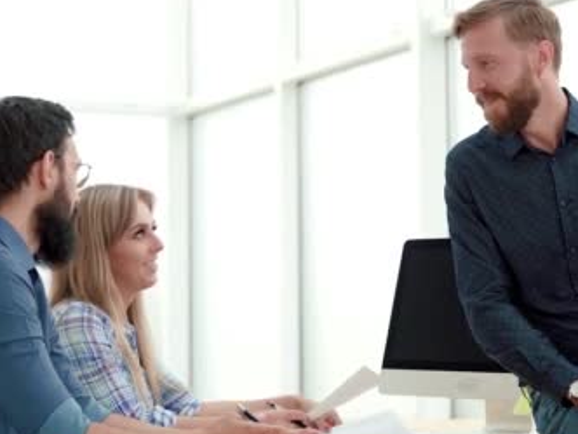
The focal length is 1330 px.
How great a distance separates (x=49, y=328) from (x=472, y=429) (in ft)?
3.76

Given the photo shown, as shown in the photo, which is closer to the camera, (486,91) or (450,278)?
(486,91)

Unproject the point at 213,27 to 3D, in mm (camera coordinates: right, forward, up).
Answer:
(-418, 7388, 1049)

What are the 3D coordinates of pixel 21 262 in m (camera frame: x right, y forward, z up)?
(-0.53, 2.67, -0.09)

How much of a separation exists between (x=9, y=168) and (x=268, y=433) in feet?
2.59

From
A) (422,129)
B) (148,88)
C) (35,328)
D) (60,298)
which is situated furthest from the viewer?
(148,88)

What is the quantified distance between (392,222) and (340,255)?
53 centimetres

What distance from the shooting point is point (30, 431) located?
245cm

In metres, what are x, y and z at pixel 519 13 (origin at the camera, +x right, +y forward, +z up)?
(0.49, 2.81, 0.43)

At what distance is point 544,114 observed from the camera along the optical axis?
9.12 ft

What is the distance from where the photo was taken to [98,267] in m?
3.39

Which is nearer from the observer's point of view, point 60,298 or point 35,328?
point 35,328

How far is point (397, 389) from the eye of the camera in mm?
3453

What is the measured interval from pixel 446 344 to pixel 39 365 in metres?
1.29

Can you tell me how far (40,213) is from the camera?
9.18ft

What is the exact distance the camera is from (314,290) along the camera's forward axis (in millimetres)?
6388

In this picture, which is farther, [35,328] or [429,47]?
[429,47]

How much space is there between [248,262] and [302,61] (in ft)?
4.02

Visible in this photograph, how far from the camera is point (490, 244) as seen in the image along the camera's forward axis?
2787mm

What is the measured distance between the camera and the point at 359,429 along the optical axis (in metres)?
2.82

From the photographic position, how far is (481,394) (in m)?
3.30

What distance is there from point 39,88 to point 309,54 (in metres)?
1.72

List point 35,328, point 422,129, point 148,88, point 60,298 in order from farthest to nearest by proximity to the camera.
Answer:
1. point 148,88
2. point 422,129
3. point 60,298
4. point 35,328
